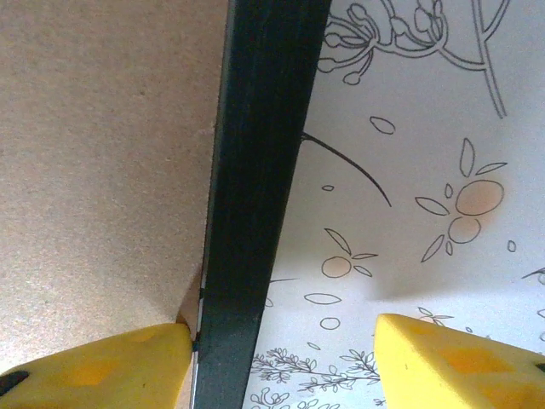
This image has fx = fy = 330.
### i need the depth for the board at [102, 153]
Tell me briefly.
I'd say 7.6 cm.

### Estimate depth: point [101, 164]. Tell me briefly.
Approximately 7.8 cm.

### Is the separation between point [517, 175] and the camera under 20 cm? (Y/N)
Y

